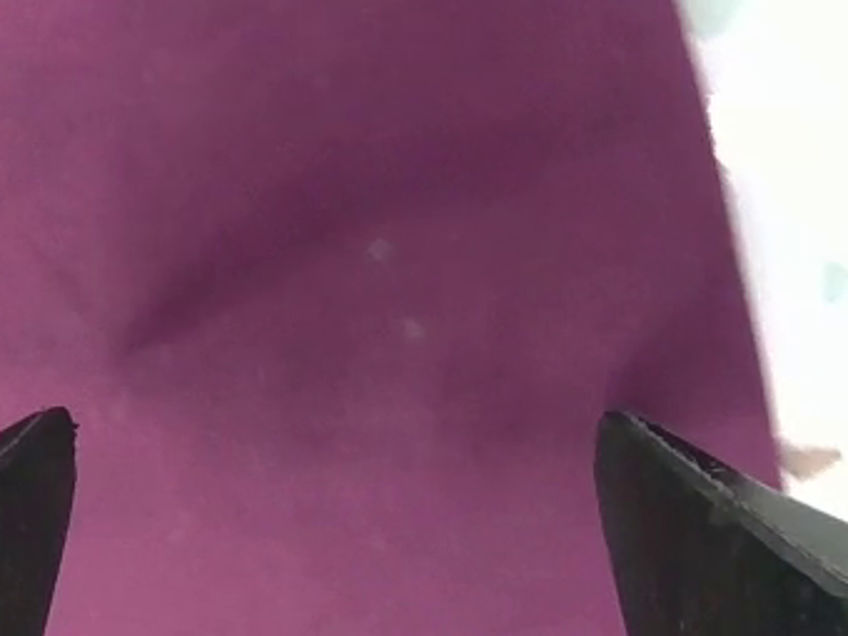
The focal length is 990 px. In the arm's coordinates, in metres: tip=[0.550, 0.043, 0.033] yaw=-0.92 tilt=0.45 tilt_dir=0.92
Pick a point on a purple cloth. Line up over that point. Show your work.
Purple cloth: at (190, 76)
Spot straight below the gripper: (343, 392)
Gap right in the image ≈ -0.022 m
Gap up in the image ≈ 0.052 m
Image right, in the arm's axes = (cos(yaw), sin(yaw)) = (cos(-0.92), sin(-0.92)) = (0.606, -0.796)
Image up, in the arm's axes = (-sin(yaw), cos(yaw)) = (0.796, 0.606)
Move = gap right · image right + gap up · image up = -0.022 · (0.606, -0.796) + 0.052 · (0.796, 0.606) = (0.028, 0.049) m
Target = tip + move = (0.550, 0.043) + (0.028, 0.049) = (0.578, 0.092) m
Distance to move = √(0.028² + 0.049²) = 0.056 m
Lined up already (within 0.02 m)? 0.056 ≥ 0.02, so no
